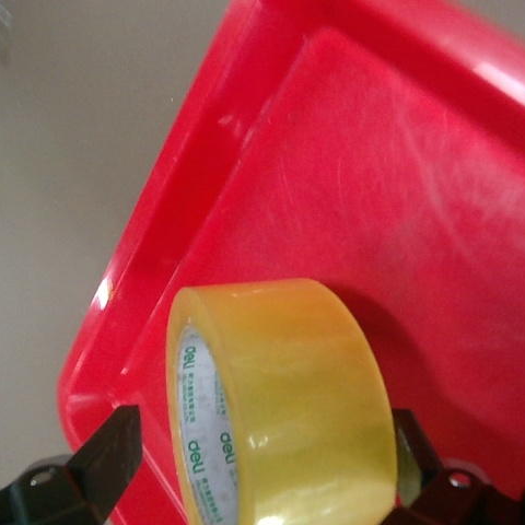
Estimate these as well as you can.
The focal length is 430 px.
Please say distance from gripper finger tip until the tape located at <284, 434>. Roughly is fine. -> 2 inches
